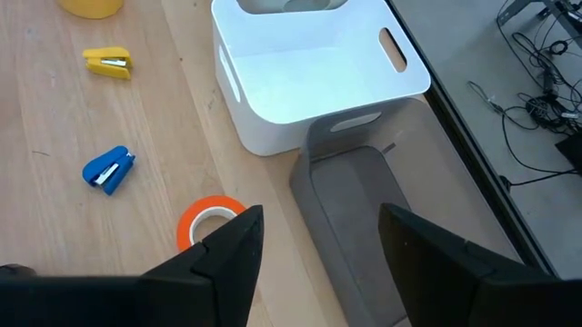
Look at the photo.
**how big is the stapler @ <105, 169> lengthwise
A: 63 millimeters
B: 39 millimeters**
B

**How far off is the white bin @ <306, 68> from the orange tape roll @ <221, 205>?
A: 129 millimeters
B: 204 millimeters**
B

